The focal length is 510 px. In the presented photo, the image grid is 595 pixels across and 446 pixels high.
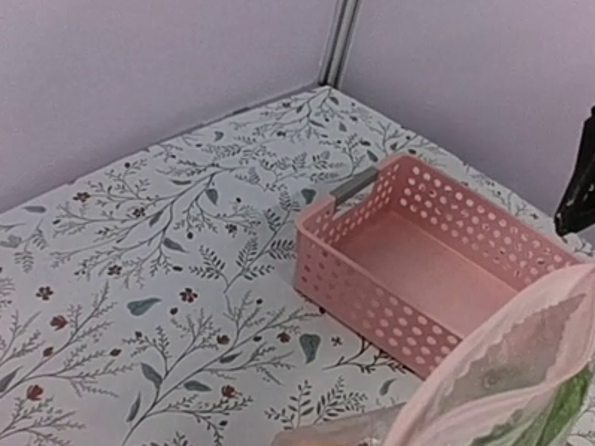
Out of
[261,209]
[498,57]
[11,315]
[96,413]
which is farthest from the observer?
[498,57]

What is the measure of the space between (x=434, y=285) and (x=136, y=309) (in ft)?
1.025

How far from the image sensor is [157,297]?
46.8cm

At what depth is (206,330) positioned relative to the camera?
44.9 cm

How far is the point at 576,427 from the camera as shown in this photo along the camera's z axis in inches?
16.47

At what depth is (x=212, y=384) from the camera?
1.339ft

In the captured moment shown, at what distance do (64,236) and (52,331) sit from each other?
123mm

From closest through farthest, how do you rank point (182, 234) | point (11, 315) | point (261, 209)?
point (11, 315), point (182, 234), point (261, 209)

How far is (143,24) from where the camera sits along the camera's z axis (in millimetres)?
560

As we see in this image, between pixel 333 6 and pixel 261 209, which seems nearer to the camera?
pixel 261 209

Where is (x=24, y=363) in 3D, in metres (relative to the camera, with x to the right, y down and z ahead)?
(-0.239, 0.115, 0.387)

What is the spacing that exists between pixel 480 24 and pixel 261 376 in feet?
2.006

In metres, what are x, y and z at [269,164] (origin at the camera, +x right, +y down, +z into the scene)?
(-0.037, -0.076, 0.664)

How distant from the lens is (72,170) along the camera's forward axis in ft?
1.930

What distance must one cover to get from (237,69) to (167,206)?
275mm

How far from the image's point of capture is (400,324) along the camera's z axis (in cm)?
42.5

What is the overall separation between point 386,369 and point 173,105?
448mm

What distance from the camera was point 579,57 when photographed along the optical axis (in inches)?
24.82

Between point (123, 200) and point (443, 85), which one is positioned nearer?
point (123, 200)

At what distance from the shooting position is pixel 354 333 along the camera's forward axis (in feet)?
1.554

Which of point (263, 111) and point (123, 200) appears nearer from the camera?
point (123, 200)

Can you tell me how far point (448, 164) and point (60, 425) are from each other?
63.0 centimetres

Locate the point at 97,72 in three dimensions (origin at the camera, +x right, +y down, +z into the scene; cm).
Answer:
(-23.4, -17.5, 54.7)
